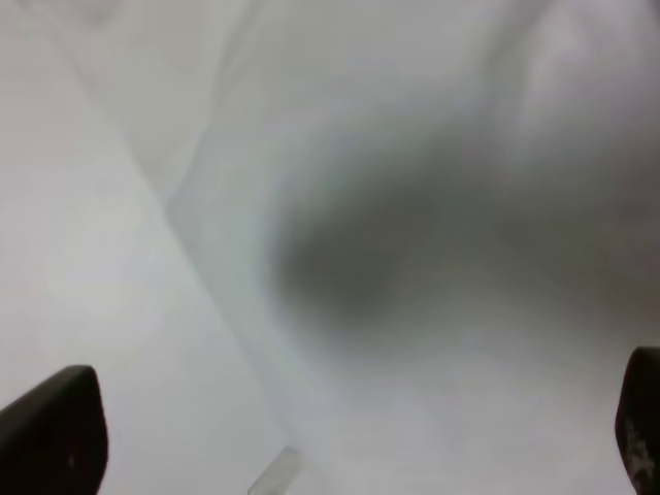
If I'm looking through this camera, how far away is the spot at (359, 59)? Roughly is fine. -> ~0.22 meters.
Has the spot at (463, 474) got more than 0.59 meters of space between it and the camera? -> No.
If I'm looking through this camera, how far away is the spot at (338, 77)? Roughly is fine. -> ~0.22 meters.
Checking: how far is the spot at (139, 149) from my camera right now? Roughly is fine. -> ~0.24 meters.
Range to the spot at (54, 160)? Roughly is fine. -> ~0.24 meters.
